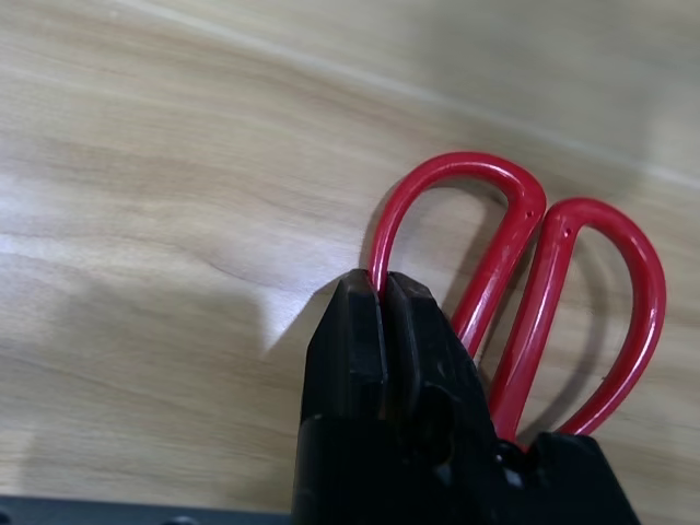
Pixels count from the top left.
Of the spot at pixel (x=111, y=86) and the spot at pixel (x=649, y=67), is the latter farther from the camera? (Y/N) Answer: Y
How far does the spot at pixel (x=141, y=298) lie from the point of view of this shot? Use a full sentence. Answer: The z-distance from the camera to the spot at pixel (x=141, y=298) is 11.7 cm.
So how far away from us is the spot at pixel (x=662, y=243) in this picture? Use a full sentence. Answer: The camera's distance to the spot at pixel (x=662, y=243) comes out to 14.5 cm.
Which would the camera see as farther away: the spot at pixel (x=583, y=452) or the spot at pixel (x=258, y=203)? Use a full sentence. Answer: Depth comparison of the spot at pixel (x=583, y=452) and the spot at pixel (x=258, y=203): the farther is the spot at pixel (x=258, y=203).
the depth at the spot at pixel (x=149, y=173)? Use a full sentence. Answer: The camera sees the spot at pixel (x=149, y=173) at a depth of 12.3 cm.
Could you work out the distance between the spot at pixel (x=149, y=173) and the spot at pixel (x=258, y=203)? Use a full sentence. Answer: From the spot at pixel (x=149, y=173) to the spot at pixel (x=258, y=203) it is 3.2 cm.
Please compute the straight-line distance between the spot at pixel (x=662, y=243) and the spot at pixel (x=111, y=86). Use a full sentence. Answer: The segment joining the spot at pixel (x=662, y=243) and the spot at pixel (x=111, y=86) has a length of 18.4 cm.
